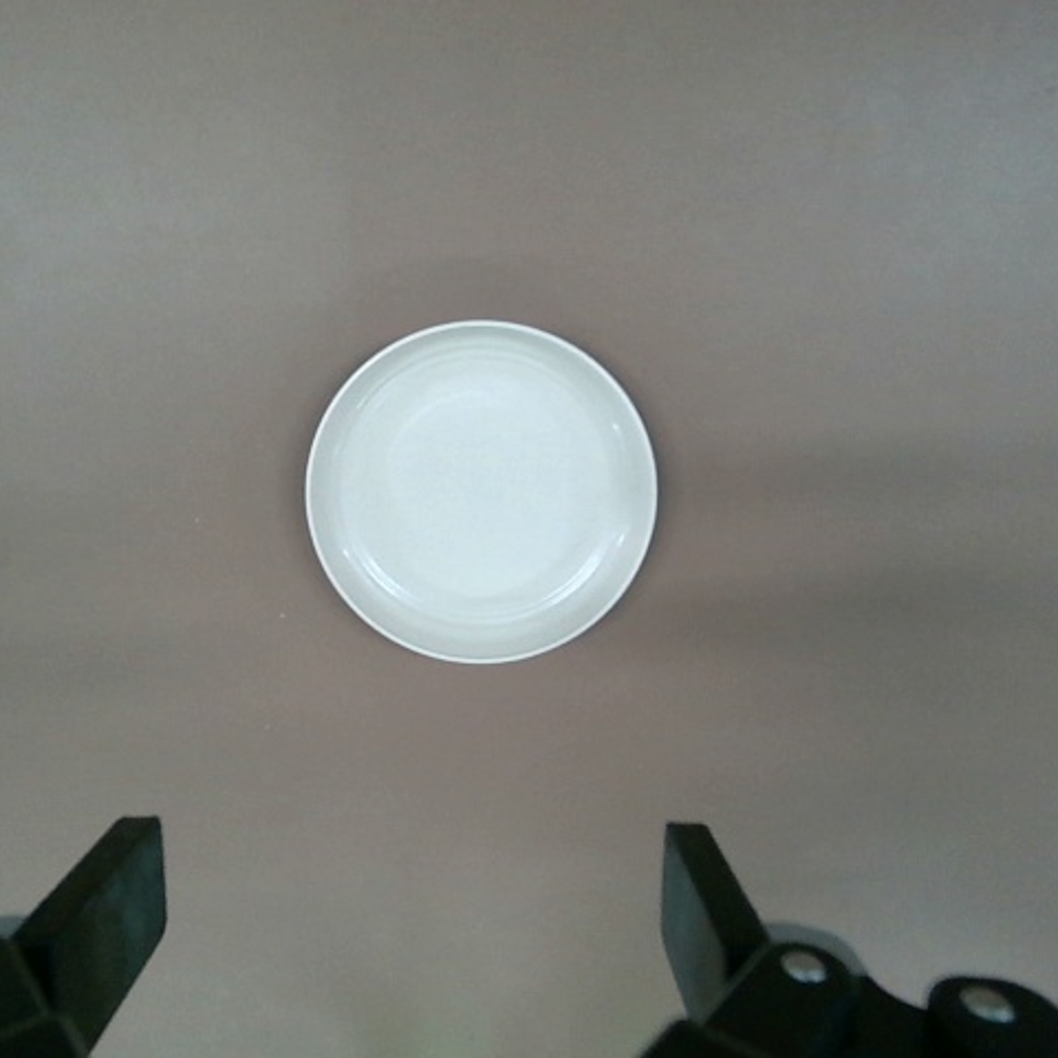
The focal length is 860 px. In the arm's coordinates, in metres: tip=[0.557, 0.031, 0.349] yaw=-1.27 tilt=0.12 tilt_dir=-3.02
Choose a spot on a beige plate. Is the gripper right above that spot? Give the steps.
Beige plate: pixel (483, 492)
Spot straight below the gripper: (465, 497)
Offset right in the picture ≈ 0.010 m
Offset up in the picture ≈ 0.003 m
Picture right, in the arm's axes = (cos(yaw), sin(yaw)) = (cos(-1.27), sin(-1.27)) = (0.296, -0.955)
Picture up, in the arm's axes = (-sin(yaw), cos(yaw)) = (0.955, 0.296)
Move = offset right × picture right + offset up × picture up = 0.010 × (0.296, -0.955) + 0.003 × (0.955, 0.296) = (0.006, -0.009) m
New position = tip + move = (0.557, 0.031) + (0.006, -0.009) = (0.563, 0.022) m
Length of the move = √(0.006² + (-0.009)²) = 0.011 m
Lined up (within 0.02 m)? 0.011 < 0.02, so yes
